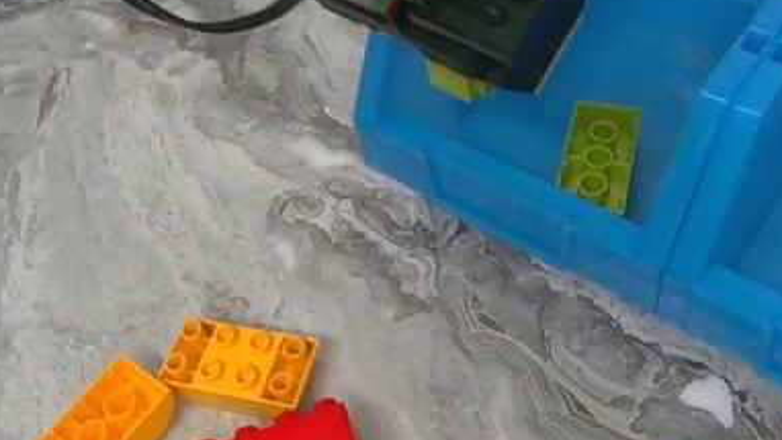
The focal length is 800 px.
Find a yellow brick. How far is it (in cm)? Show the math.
Location: (230, 367)
Opposite edges: (170, 354), (305, 381)
Span in the image = sqrt((305 - 170)**2 + (381 - 354)**2) = 138 px
Physical span ~ 6.0 cm
Depth = focal length * physical span / span in the image = 800 * 6.0 / 138 = 34.8 cm
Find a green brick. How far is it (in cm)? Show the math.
Location: (602, 132)
Opposite edges: (566, 151), (633, 162)
Span in the image = sqrt((633 - 566)**2 + (162 - 151)**2) = 68 px
Physical span ~ 3.1 cm
Depth = focal length * physical span / span in the image = 800 * 3.1 / 68 = 36.5 cm
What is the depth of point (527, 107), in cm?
42.1
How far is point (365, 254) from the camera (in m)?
0.381
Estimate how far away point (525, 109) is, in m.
0.420
